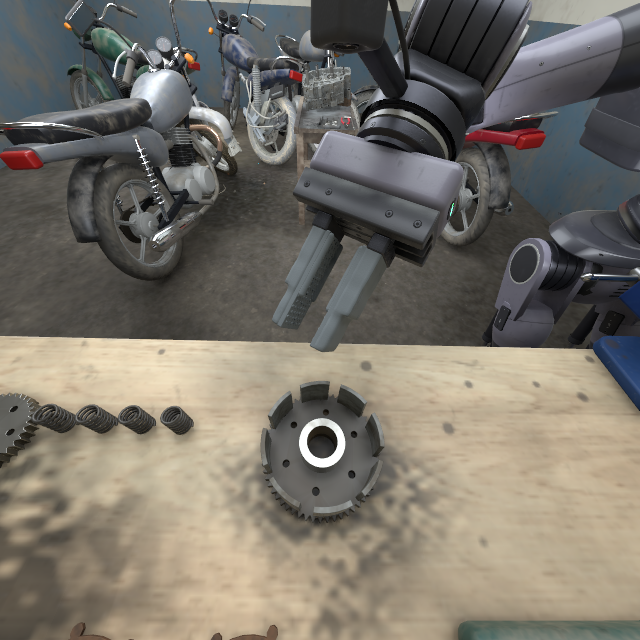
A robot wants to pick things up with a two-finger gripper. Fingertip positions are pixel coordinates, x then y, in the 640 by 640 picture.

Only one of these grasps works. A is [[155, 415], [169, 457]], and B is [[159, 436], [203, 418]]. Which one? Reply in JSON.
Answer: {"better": "B", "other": "slips"}

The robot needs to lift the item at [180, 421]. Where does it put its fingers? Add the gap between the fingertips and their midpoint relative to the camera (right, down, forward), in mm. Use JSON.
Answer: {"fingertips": [[162, 443], [198, 406]], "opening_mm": 39, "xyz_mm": [-126, 95, 240]}

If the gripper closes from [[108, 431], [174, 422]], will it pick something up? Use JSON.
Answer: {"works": false, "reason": "blocked"}

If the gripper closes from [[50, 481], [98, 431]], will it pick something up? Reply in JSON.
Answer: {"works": false, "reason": "misses"}

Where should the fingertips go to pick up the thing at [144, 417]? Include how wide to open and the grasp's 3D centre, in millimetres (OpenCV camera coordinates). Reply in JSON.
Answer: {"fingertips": [[123, 443], [160, 404]], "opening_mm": 39, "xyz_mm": [-161, 94, 239]}

